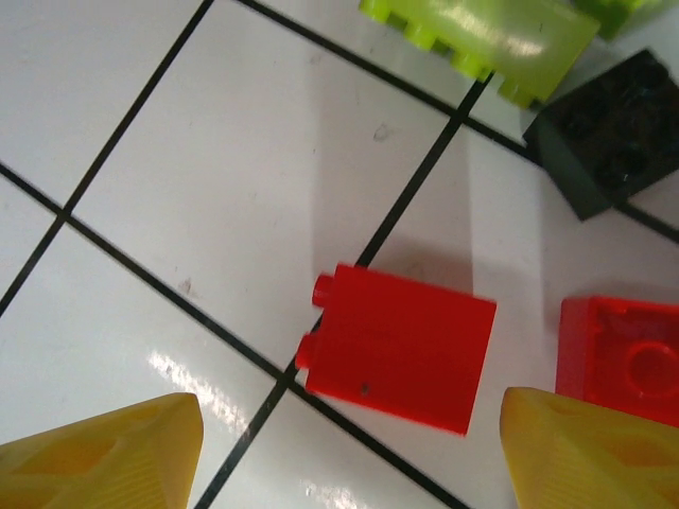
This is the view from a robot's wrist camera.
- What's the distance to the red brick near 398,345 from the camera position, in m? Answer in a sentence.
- The red brick near 398,345 appears at a camera distance of 0.108 m.
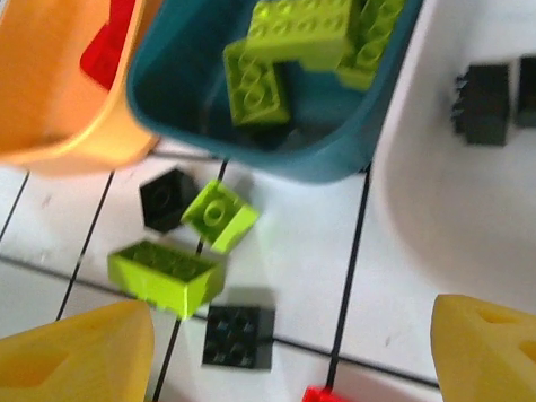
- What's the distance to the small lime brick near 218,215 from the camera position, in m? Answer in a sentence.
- The small lime brick near 218,215 appears at a camera distance of 0.269 m.
